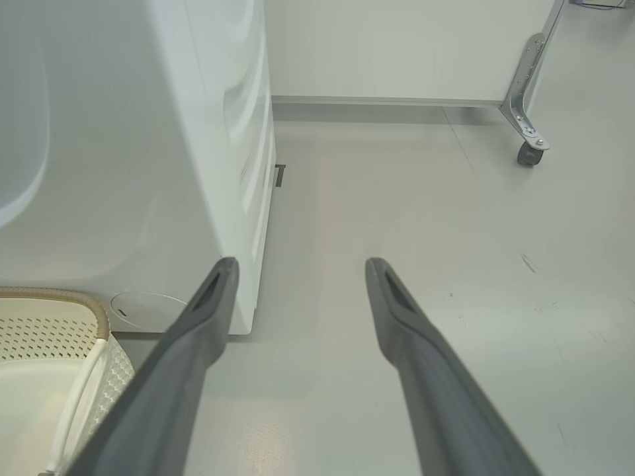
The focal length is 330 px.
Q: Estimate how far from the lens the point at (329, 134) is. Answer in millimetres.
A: 781 mm from the camera.
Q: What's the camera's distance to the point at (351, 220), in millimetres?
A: Close to 589 mm.
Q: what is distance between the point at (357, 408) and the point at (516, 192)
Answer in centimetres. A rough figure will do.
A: My estimate is 52 cm.
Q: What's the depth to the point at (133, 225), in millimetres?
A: The camera is 252 mm from the point at (133, 225).
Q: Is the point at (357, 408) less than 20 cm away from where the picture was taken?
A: No
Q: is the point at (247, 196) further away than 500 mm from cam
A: No
